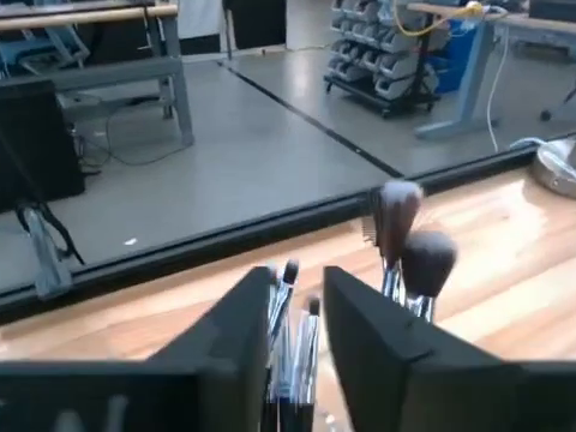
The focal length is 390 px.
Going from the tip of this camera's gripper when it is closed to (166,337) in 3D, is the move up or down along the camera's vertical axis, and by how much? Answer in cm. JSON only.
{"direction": "down", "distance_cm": 6.3}

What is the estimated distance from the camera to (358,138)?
2.677 meters

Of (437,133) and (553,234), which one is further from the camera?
(437,133)

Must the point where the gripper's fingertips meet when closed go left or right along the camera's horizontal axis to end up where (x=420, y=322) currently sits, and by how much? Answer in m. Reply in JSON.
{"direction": "right", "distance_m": 0.021}

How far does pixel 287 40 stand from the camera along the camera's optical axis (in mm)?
4826

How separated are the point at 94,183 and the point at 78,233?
0.484 m

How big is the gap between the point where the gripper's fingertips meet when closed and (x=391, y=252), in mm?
71

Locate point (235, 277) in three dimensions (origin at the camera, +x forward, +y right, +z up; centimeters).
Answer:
(30.9, -4.2, -4.9)

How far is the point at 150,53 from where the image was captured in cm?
245.2

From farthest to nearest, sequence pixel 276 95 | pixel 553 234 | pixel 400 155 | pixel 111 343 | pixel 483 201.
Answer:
pixel 276 95
pixel 400 155
pixel 483 201
pixel 553 234
pixel 111 343

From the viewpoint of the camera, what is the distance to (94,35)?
2.441m

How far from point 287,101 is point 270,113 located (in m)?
0.301

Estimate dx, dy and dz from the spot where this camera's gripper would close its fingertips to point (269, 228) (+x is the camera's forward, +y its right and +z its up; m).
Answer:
(0.234, -0.020, 0.009)

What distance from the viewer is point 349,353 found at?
83mm

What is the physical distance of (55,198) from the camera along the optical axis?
6.483 feet

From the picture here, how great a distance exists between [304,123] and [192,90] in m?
1.278

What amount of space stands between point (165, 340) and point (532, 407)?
0.831ft

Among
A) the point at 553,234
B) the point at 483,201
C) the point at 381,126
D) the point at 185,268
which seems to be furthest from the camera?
the point at 381,126

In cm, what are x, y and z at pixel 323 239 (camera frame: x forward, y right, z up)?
(35.1, 3.1, -2.1)

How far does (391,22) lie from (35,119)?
221.4 cm

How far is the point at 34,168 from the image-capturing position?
1861 mm

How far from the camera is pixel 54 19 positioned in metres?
1.888

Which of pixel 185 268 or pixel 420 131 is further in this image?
pixel 420 131

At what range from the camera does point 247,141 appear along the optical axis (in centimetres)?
264.3

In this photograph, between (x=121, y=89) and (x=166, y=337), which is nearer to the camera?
(x=166, y=337)

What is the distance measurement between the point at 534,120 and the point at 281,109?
1834 millimetres

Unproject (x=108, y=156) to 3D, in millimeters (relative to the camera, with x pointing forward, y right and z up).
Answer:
(2419, -1149, 380)
